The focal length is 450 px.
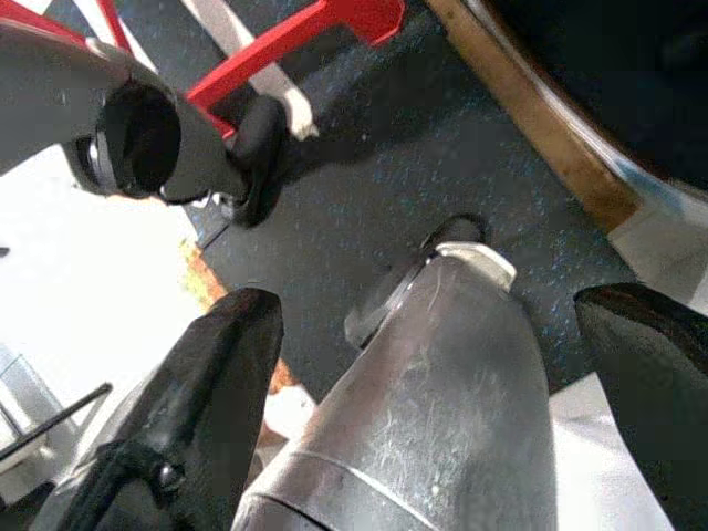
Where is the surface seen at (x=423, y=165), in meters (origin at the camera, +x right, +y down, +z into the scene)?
(0.091, -0.127, 0.599)

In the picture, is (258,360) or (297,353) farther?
(297,353)

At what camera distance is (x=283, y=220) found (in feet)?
2.183

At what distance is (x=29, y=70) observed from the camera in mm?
213

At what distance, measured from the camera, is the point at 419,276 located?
0.765ft

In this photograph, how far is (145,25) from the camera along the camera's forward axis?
673 mm

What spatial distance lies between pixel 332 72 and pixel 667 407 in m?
0.609

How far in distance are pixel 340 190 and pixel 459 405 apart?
534 millimetres

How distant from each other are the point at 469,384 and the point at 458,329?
0.027m

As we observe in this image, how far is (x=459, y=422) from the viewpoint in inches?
4.53

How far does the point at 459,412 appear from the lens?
0.118 m

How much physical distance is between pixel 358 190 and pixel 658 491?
0.568 meters

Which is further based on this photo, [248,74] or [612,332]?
[248,74]

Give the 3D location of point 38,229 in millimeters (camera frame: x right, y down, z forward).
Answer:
(-640, -61, 894)

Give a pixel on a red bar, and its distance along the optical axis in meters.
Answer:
[299,34], 0.494 meters

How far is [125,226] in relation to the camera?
815 millimetres

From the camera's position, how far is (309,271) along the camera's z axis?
67.1 cm

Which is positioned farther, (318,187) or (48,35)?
(318,187)
